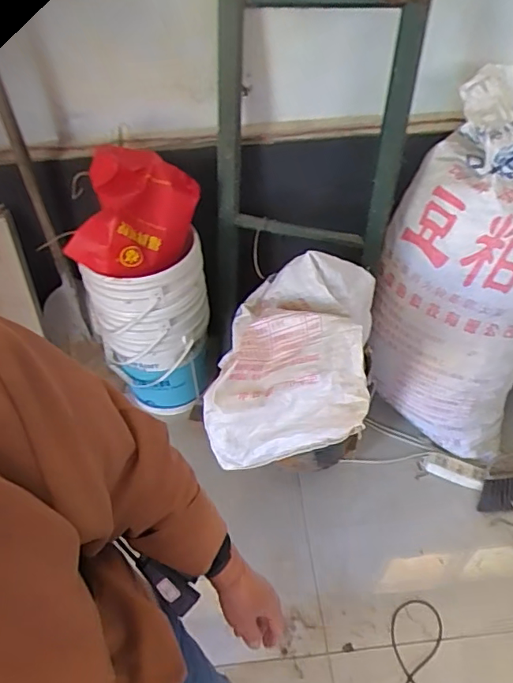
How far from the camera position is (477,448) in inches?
58.99

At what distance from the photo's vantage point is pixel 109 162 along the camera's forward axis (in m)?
1.345

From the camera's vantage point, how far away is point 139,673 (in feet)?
1.279

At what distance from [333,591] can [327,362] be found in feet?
2.121

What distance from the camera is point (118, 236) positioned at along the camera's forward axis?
49.46 inches

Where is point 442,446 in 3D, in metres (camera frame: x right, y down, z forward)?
(0.539, 0.303, 1.509)

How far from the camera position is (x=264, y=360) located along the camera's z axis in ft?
3.809

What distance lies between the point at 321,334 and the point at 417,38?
0.725 m

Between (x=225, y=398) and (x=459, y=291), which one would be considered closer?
(x=225, y=398)

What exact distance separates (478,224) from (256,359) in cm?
59.5

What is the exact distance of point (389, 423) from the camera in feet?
5.177

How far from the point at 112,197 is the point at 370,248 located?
0.673 metres

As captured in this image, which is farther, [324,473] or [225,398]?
[324,473]

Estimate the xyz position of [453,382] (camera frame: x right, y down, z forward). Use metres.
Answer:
(0.511, 0.105, 1.349)

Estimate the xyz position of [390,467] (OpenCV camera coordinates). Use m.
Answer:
(0.392, 0.369, 1.524)

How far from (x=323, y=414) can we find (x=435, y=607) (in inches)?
25.02

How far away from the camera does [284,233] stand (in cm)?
141.2

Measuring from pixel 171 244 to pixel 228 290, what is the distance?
1.328ft

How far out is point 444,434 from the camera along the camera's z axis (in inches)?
58.12

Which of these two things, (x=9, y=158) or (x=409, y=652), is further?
(x=9, y=158)

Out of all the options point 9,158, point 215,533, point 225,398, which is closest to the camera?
point 215,533

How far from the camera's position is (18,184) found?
1484 mm

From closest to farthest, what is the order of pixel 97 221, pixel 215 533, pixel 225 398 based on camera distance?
pixel 215 533
pixel 225 398
pixel 97 221
